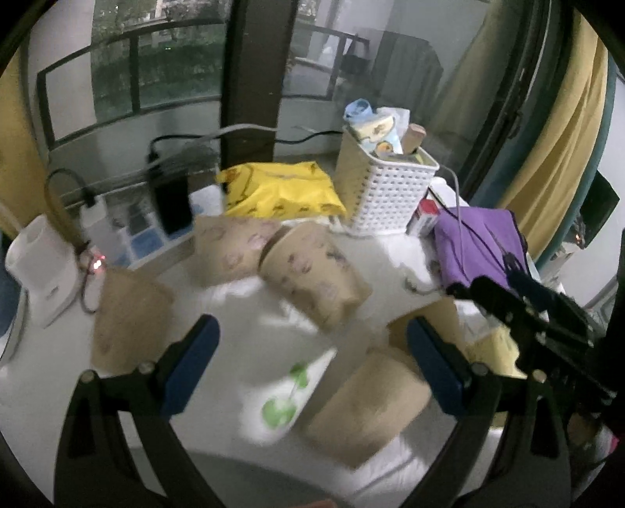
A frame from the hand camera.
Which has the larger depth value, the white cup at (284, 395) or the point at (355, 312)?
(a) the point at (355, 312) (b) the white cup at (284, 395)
a
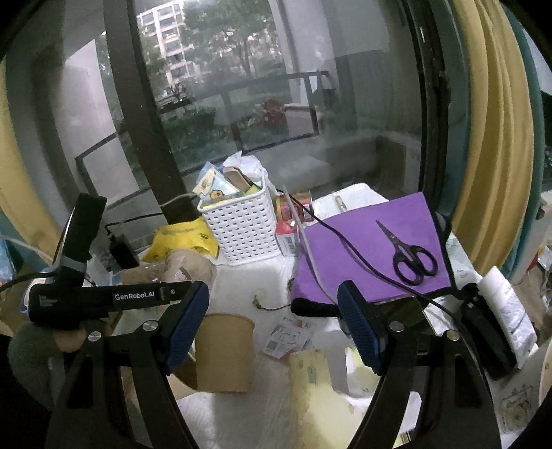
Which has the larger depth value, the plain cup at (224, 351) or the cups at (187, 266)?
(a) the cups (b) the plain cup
a
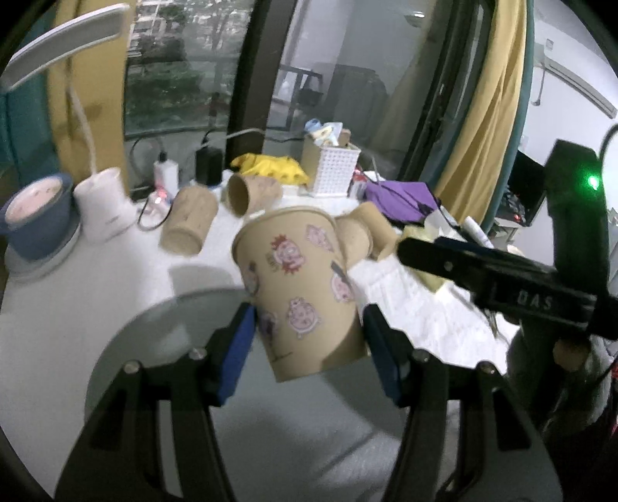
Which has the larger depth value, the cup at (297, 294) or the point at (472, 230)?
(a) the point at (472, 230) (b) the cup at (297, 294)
a
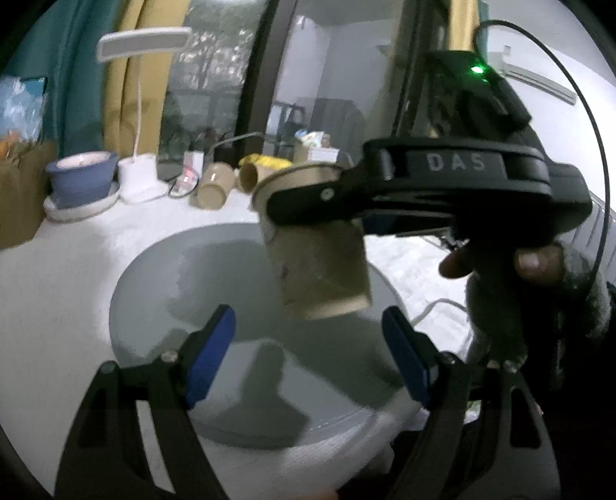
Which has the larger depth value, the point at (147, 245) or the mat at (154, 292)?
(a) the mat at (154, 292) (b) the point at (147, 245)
b
